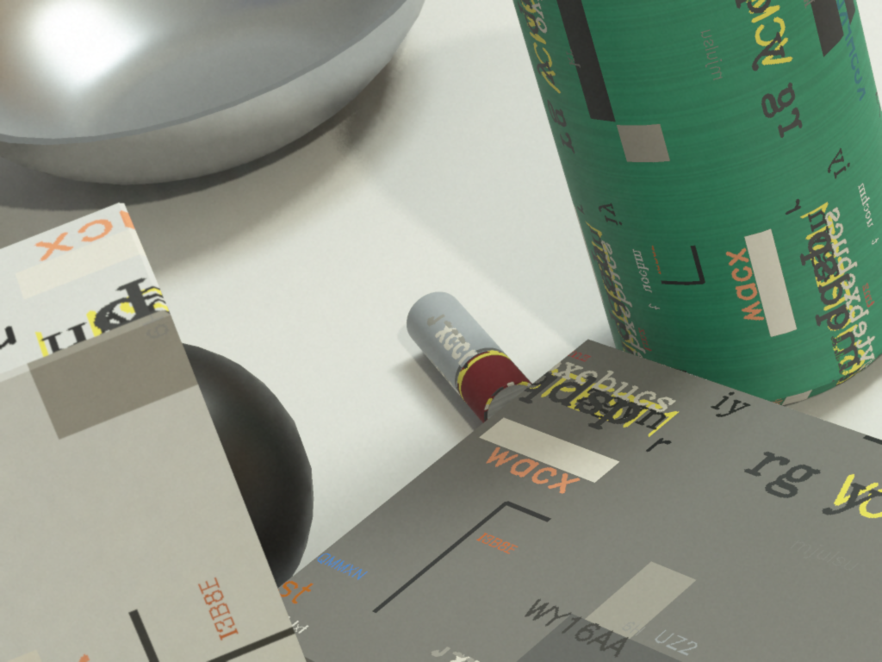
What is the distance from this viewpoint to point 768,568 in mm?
575

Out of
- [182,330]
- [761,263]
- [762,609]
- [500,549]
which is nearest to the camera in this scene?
[762,609]

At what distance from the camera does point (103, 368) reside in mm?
438

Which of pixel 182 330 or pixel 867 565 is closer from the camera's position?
pixel 867 565

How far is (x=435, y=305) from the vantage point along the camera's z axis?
2.346 ft

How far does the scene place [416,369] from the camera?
28.40 inches

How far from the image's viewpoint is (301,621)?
60.1cm

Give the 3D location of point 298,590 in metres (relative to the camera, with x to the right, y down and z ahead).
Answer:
(-0.029, 0.052, 0.610)

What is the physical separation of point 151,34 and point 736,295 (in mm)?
300

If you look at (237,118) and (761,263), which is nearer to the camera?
(761,263)

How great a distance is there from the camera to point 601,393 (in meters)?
0.64

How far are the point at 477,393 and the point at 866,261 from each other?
0.09m

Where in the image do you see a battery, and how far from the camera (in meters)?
[464,353], 0.695 meters

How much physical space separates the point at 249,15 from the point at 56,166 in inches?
4.43

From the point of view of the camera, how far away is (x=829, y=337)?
65.5 centimetres

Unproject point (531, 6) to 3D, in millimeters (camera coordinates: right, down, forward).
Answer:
(19, -67, 627)

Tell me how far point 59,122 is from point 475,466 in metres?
0.28

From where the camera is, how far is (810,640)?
1.818ft
